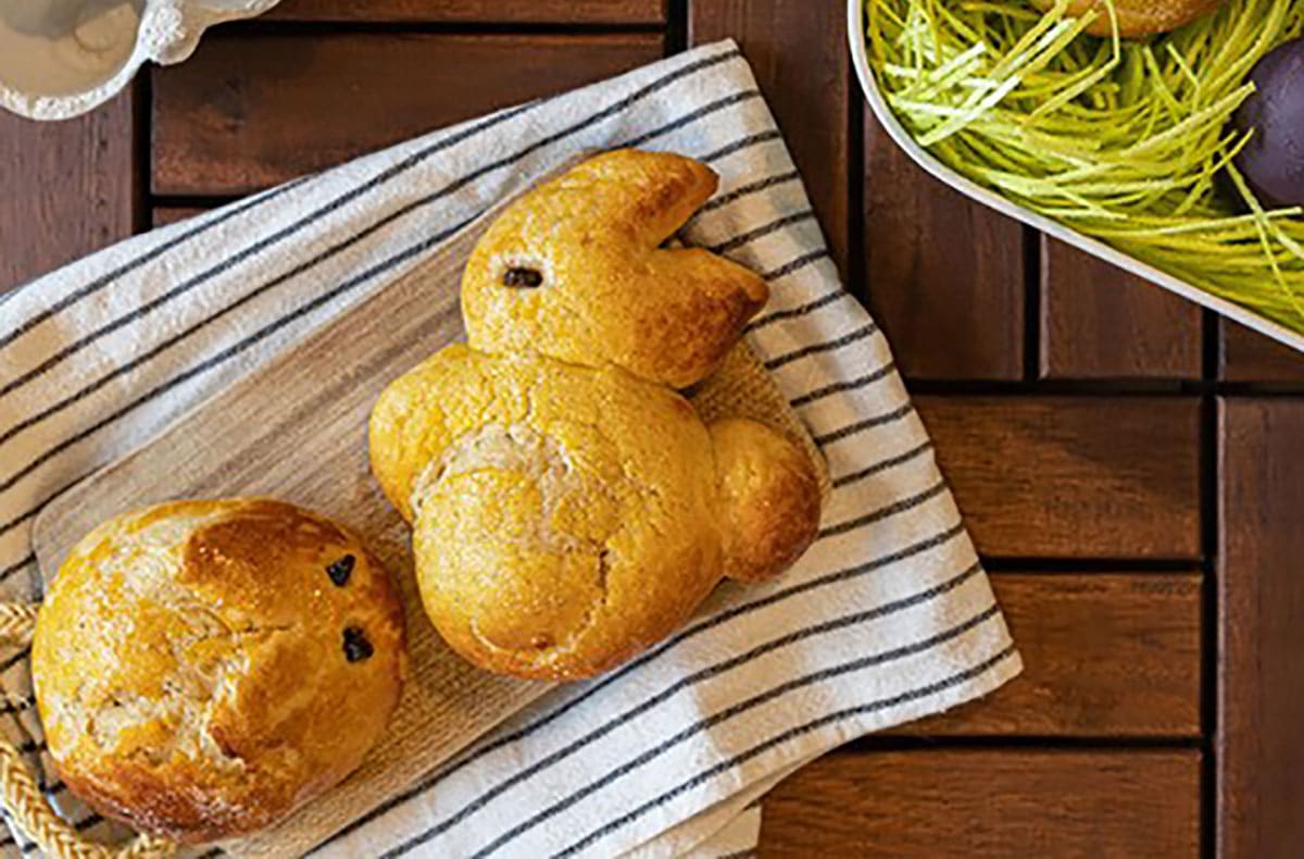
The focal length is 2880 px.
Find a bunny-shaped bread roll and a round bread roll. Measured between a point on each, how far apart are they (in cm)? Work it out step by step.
Bunny-shaped bread roll: at (586, 433), depth ≈ 83.9 cm
Round bread roll: at (214, 664), depth ≈ 83.7 cm
Gap in the image plane ≈ 12.7 cm
Depth gap = 83.9 - 83.7 = 0.2 cm
Distance = √(gap in the image plane² + depth gap²) = √(12.7² + 0.2²) = 12.7 cm
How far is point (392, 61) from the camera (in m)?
0.911
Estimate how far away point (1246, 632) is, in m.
0.921
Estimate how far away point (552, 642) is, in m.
0.841
